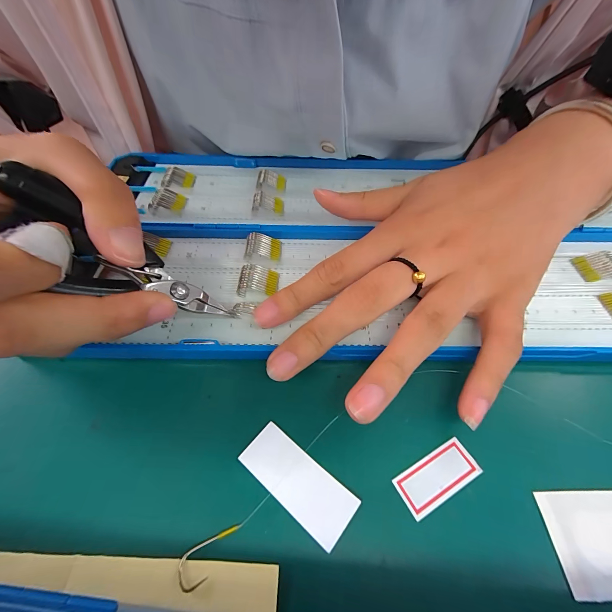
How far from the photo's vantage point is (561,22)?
204 mm

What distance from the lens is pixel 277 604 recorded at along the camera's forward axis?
0.310ft

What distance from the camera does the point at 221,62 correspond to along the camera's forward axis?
0.181m

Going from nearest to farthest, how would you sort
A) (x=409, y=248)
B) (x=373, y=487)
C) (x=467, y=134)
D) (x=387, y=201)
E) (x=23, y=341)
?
(x=23, y=341) → (x=373, y=487) → (x=409, y=248) → (x=387, y=201) → (x=467, y=134)

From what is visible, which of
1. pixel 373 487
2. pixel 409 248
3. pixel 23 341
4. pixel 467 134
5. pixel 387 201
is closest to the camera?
pixel 23 341

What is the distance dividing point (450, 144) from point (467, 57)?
0.183ft

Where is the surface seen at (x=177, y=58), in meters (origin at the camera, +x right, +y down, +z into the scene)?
(-0.082, -0.158, 0.191)

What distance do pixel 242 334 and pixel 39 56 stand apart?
234 mm

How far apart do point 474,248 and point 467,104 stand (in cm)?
13.1

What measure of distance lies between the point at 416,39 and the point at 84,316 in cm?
22.5

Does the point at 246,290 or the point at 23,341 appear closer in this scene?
the point at 23,341

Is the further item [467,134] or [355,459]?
[467,134]

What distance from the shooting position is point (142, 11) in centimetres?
17.3

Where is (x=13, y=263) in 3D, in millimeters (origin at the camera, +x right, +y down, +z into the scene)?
(-83, -12, 84)

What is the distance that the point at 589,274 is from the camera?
176mm

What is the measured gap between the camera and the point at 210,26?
0.543ft

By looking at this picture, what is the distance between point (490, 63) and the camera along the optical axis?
0.616 feet

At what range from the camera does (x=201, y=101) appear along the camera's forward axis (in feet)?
0.691

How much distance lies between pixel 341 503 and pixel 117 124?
11.46 inches

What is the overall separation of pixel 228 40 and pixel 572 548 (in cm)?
27.7

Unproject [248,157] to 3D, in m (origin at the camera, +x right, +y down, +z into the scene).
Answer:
(-0.046, -0.119, 0.239)

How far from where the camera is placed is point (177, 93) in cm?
21.1

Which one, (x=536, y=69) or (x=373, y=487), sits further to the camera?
(x=536, y=69)
